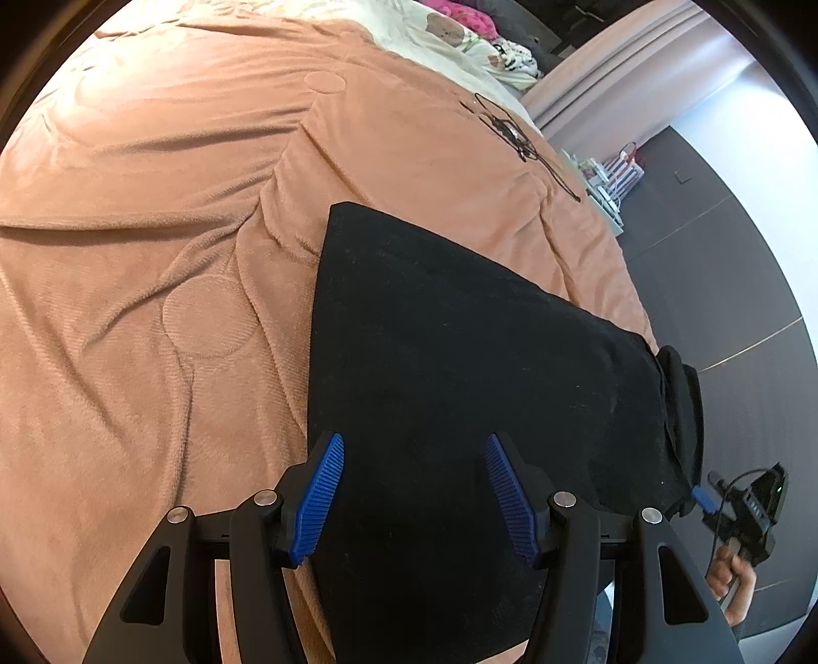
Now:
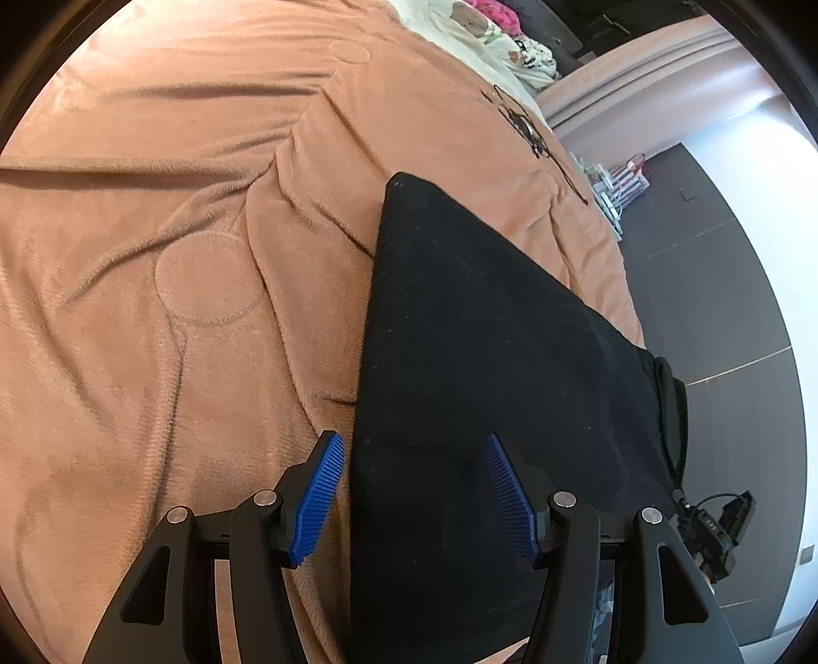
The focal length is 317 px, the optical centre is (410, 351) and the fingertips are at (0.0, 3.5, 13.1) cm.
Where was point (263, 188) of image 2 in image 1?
[250, 230]
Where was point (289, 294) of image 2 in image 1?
[279, 324]
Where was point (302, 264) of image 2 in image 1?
[290, 296]
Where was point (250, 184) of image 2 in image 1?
[239, 227]
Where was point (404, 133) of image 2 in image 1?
[384, 156]
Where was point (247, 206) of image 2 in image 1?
[237, 248]
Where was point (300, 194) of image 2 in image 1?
[284, 231]
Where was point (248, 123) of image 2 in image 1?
[233, 168]
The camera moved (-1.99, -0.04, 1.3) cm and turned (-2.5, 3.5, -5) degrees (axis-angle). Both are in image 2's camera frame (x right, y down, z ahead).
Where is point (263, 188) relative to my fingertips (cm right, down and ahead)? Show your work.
Same point in image 1: (250, 230)
Lens distortion: noticeable, but triangulation still works here
Corrected for the turn = (250, 230) rotated by (2.5, -3.5, 5) degrees = (234, 194)
Shift in x = 234 - 263 = -29 px
Pixels from centre = 234 - 410 = -176 px
Depth = (focal length * move right - pixels from centre * move ahead) / shift = (317 * (-1.99) - (-176) * 1.3) / (-29) = (-630.83 - (-228.8)) / (-29) = -402.03 / (-29) = 13.9 cm
Right of the camera ≈ -7.8 cm
Down from the camera ≈ -8.7 cm
From the fingertips = (right, down, depth) - fingertips = (-7.8, -8.7, 13.9) - (0.0, 3.5, 13.1) = (-7.8, -12.2, 0.8) cm
Between the fingers? no
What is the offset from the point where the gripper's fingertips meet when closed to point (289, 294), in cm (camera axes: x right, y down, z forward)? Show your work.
Same point in image 1: (279, 324)
Lens distortion: too large to triangulate
Estimated depth ≈ 13.9 cm
Right of the camera ≈ -5.7 cm
Down from the camera ≈ -2.7 cm
From the fingertips = (right, down, depth) - fingertips = (-5.7, -2.7, 13.9) - (0.0, 3.5, 13.1) = (-5.7, -6.2, 0.8) cm
Between the fingers? no
